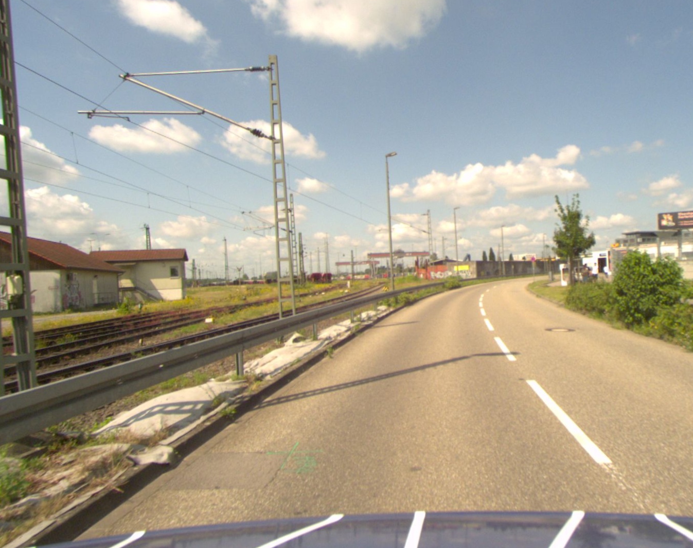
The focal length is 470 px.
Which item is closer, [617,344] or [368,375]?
[368,375]

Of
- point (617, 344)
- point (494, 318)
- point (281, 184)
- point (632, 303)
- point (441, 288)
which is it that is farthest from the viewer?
point (441, 288)

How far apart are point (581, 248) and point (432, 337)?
24.6 metres

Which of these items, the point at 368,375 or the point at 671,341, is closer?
the point at 368,375

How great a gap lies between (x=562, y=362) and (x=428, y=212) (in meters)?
35.6

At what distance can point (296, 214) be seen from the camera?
38.2 metres

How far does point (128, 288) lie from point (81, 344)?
44.4 metres

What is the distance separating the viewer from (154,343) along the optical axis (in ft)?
54.6

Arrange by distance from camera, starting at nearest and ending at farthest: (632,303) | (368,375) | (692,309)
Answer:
1. (368,375)
2. (692,309)
3. (632,303)

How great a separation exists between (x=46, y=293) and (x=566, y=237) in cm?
3767

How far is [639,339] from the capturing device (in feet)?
32.5

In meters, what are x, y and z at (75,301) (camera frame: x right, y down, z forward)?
(-21.12, 2.21, 41.68)

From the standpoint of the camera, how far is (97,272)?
47317 millimetres

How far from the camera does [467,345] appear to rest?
10435mm

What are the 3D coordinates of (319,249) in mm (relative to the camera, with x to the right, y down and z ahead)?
(-3398, -3869, 74588)

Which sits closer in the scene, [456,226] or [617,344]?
[617,344]

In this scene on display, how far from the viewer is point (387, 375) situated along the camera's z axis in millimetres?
7806

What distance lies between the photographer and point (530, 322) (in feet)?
47.1

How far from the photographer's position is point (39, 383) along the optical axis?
1022 cm

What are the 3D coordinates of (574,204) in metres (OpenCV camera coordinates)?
(14.37, -4.36, 27.31)

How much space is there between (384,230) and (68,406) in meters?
40.8

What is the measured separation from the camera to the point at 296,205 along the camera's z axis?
3835 centimetres

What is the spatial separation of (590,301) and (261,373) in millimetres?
10667
